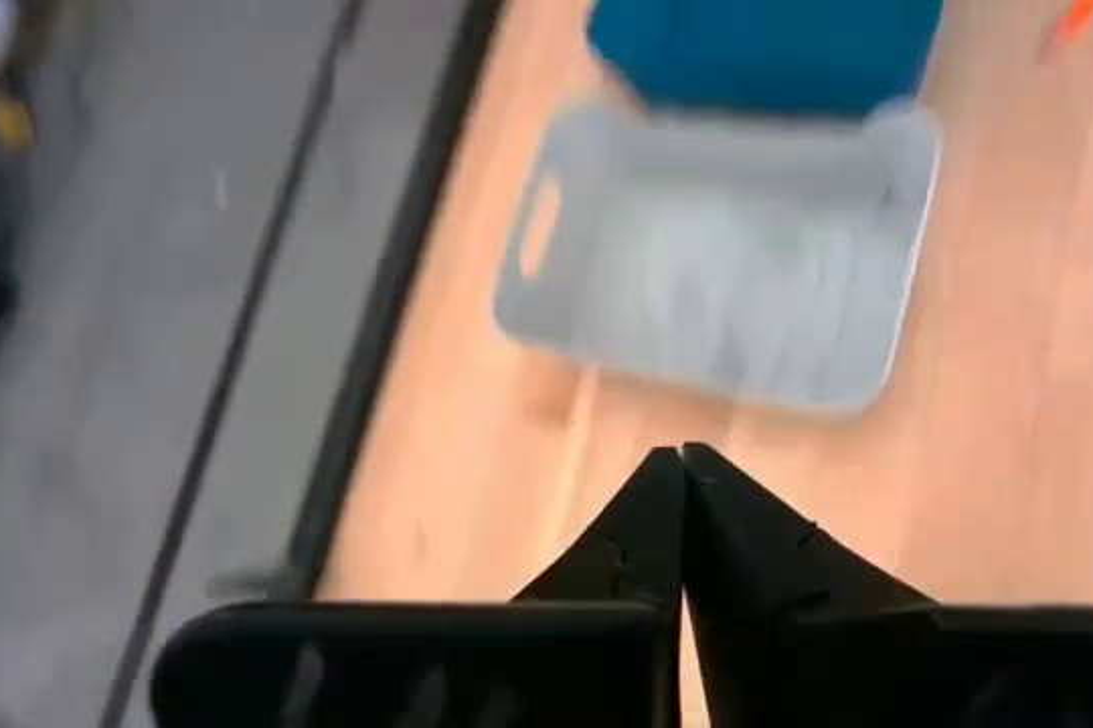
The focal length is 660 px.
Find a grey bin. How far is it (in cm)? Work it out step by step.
Position in the image: (717, 284)
Edge pixels: (527, 188), (913, 271)
Size in the image = √((913 − 527)² + (271 − 188)²) = 395 px
Physical size ≈ 20.7 cm
Distance from the camera = focal length × physical size / size in the image = 660 × 20.7 / 395 = 34.6 cm
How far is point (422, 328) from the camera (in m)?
0.444
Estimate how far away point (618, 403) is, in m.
0.382
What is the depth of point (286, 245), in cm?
171.3
